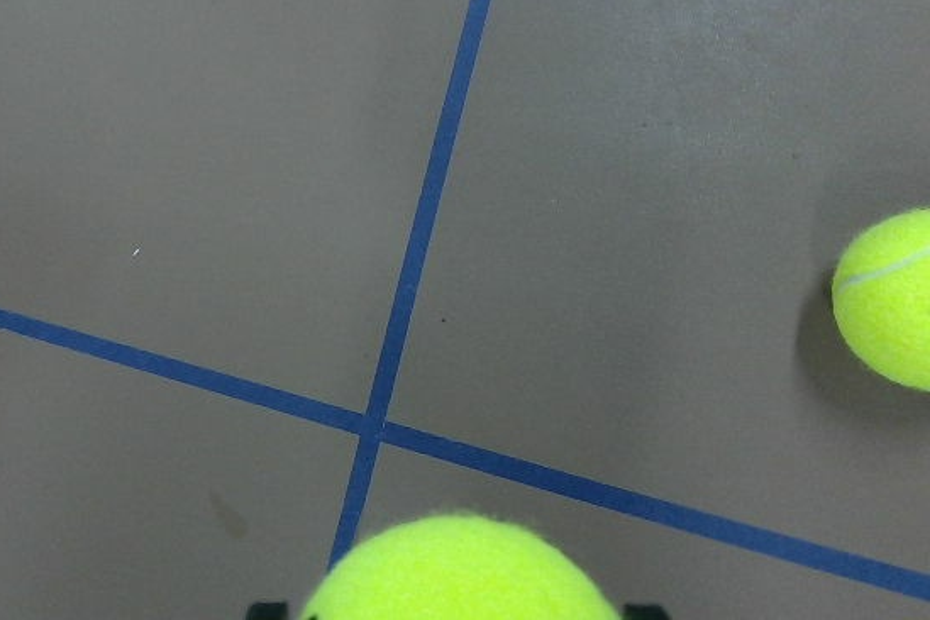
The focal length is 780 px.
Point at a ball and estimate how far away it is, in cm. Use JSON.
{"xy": [883, 273], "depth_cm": 28.7}
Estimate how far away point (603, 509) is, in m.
0.347
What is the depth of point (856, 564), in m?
0.322
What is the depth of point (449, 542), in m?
0.151
